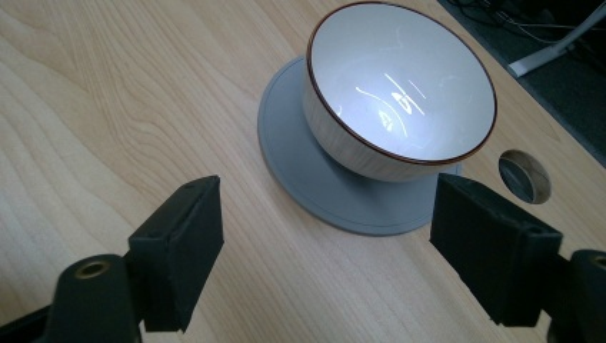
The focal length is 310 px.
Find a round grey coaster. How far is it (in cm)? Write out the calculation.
Location: (370, 207)
Edges: (263, 98), (414, 229)
Span in pixels = √((414 - 263)² + (229 - 98)²) = 200 px
Physical span ≈ 14.0 cm
Distance from the camera = focal length × physical span / span in pixels = 310 × 14.0 / 200 = 21.7 cm
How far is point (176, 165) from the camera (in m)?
0.20
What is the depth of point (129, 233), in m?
0.17
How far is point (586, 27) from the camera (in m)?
1.41
